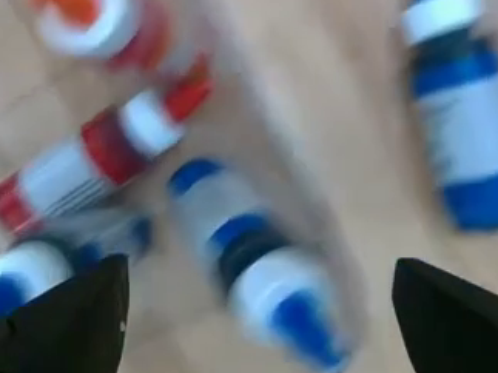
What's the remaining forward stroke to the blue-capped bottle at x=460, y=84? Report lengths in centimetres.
Something like 9.6 cm.
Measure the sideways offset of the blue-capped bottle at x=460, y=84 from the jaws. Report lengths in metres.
Something like 0.081 m to the right.
